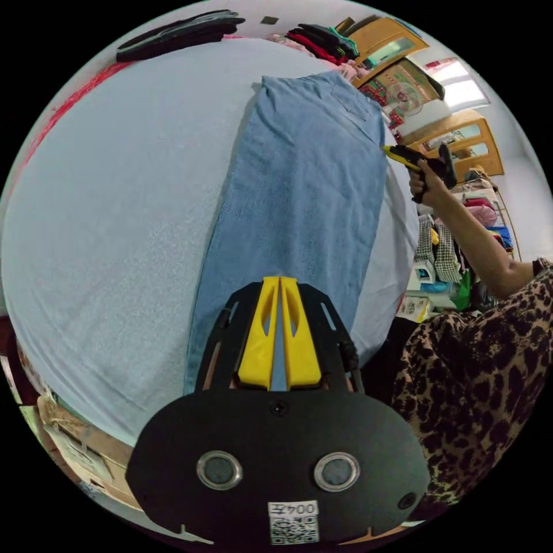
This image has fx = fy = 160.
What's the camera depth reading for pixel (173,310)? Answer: 0.136 meters.
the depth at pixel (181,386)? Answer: 0.145 meters.
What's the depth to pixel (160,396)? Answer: 0.133 meters.
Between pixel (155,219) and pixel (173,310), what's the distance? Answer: 0.091 meters.
